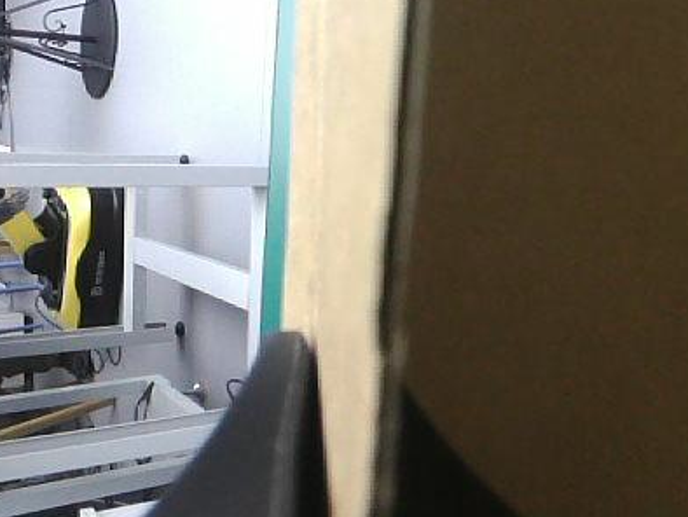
The point at (255, 488) is at a depth of 8.1 cm.
The distance of the point at (185, 482) from the point at (337, 444) is about 1.8 cm.
The image puts the point at (175, 41) at a depth of 286.2 cm.
Between the point at (208, 74) and the point at (100, 89), the distance is 98.5 cm.
The image puts the point at (226, 448) at a depth of 8.8 cm.
The scene depth at the point at (100, 89) is 344.6 cm.
The image puts the point at (185, 482) at a depth of 8.2 cm.
